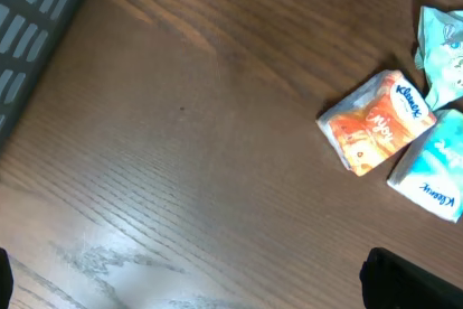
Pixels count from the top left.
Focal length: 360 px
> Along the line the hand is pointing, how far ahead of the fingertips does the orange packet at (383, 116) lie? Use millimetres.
182 mm
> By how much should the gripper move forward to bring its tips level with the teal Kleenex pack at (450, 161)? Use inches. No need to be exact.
7 in
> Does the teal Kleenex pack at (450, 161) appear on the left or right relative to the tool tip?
right
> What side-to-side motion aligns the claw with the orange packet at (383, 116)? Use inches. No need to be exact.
6 in right
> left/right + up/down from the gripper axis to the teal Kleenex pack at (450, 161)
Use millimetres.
203 mm right / 61 mm down
